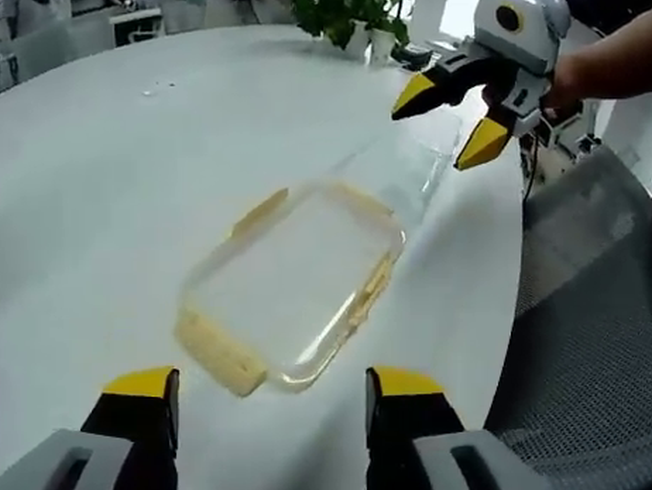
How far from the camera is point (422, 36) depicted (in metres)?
4.480

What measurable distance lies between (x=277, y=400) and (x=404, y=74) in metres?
0.884

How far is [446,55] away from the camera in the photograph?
0.222m

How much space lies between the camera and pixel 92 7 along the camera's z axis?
2399mm

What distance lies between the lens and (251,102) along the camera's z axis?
412mm

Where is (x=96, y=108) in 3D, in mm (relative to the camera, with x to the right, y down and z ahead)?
(-369, -225, 345)

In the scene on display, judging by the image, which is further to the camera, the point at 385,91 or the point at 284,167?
the point at 385,91

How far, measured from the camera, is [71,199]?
0.698 ft

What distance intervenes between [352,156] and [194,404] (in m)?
0.306

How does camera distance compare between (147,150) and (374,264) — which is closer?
(374,264)

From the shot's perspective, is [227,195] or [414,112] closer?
[414,112]

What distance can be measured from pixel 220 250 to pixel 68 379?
5.84 inches

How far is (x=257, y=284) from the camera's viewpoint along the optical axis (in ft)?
0.667

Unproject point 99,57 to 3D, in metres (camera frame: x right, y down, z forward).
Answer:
(-0.681, -0.584, 0.587)

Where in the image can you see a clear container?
(292,284)

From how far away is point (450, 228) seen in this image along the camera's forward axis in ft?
0.965

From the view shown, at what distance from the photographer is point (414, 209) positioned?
30.0 cm
